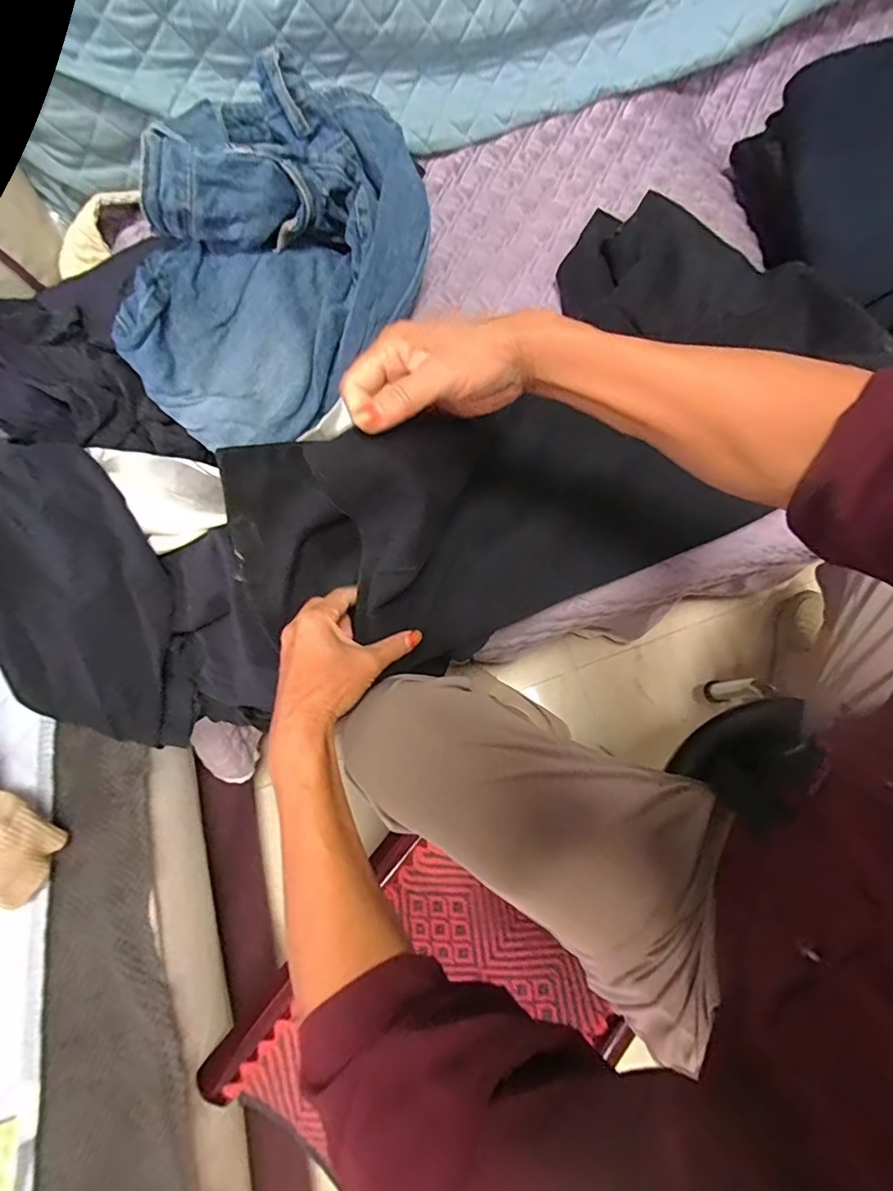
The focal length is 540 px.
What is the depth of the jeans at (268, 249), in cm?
48.7
